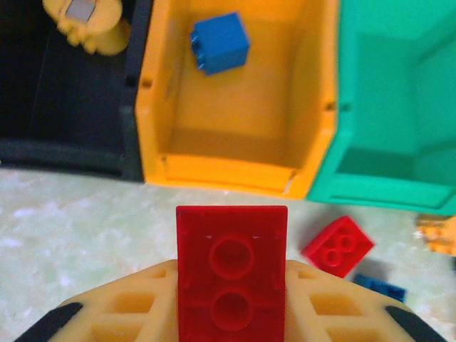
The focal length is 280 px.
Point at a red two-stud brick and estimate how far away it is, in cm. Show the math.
Pixel: (231, 264)
Endpoints: (178, 273), (284, 273)
Apparent span = 284 - 178 = 106 px
Actual span ≈ 2.9 cm
Distance = focal length * actual span / apparent span = 280 * 2.9 / 106 = 7.7 cm
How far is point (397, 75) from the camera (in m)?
0.264
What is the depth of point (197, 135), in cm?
24.2
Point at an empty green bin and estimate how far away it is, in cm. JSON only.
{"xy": [399, 107], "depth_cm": 25.9}
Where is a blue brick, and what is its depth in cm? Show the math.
Pixel: (219, 43)
Endpoints: (194, 51), (247, 36)
Apparent span = sqrt((247 - 194)^2 + (51 - 36)^2) = 55 px
Actual span ≈ 4.5 cm
Distance = focal length * actual span / apparent span = 280 * 4.5 / 55 = 22.9 cm
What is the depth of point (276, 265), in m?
0.082
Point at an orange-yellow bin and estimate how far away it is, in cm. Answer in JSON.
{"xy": [235, 114], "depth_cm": 24.8}
